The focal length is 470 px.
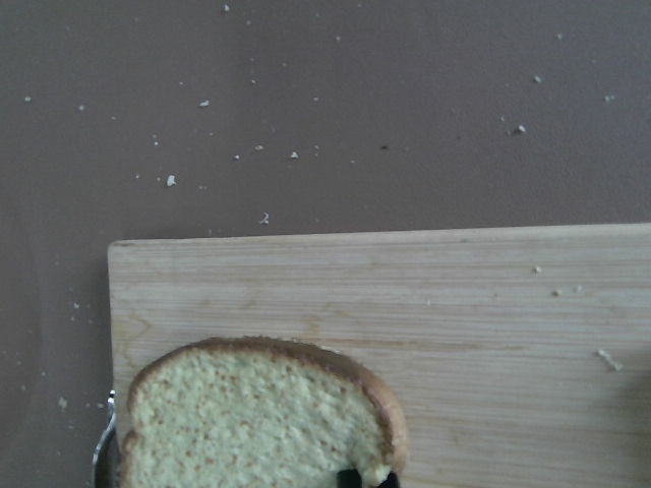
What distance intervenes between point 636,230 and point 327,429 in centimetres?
11.7

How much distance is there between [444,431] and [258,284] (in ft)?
0.278

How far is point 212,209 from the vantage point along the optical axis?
20.5 cm

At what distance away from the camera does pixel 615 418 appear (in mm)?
148

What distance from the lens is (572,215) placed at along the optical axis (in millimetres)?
166

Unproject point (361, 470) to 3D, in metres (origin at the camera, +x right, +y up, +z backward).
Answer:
(0.011, -0.073, -0.150)

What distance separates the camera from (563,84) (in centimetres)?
16.7

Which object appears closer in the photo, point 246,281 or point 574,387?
point 574,387

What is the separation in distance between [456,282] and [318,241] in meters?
0.051

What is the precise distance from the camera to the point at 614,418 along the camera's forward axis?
0.148m

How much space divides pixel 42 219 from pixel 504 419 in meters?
0.222

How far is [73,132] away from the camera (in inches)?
8.79

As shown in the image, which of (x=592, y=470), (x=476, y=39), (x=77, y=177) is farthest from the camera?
(x=77, y=177)

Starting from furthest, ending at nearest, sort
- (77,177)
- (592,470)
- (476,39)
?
(77,177) > (476,39) > (592,470)

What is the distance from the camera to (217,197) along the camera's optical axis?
0.669 ft

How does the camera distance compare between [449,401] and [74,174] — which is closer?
[449,401]

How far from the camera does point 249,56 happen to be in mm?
198

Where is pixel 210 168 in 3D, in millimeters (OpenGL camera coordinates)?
(-51, 32, -204)

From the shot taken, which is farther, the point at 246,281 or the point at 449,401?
the point at 246,281

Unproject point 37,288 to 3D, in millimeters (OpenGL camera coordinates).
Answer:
(-143, -23, -231)

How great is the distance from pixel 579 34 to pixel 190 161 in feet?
0.522

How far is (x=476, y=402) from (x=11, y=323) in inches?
8.80

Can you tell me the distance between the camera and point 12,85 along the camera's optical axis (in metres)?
0.232
